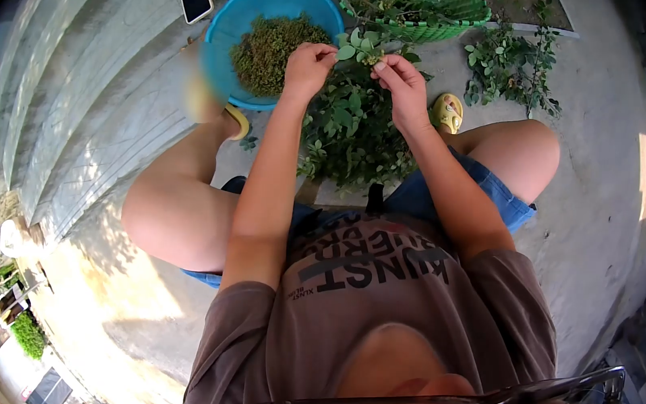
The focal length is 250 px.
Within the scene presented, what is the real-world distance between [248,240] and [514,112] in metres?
0.979

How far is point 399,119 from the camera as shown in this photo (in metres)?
0.348

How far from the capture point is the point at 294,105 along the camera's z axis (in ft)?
1.048

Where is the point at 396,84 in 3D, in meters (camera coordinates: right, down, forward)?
(0.103, -0.168, 0.315)

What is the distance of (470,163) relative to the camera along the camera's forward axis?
0.374m

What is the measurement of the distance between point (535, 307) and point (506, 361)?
0.252ft

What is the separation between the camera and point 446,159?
325mm

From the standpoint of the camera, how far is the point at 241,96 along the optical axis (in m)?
0.591

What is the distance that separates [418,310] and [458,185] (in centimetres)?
19.9

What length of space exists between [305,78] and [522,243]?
1.167 meters

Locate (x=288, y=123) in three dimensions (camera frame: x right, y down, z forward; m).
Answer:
(-0.047, -0.107, 0.324)

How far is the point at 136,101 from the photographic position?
26.30 inches

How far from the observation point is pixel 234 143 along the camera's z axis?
2.659ft

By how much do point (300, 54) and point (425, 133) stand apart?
21.7cm

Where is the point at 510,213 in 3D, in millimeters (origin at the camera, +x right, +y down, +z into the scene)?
(304, 13, 318)

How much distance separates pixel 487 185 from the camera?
33.8 cm

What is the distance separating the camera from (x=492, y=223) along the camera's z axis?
0.296m
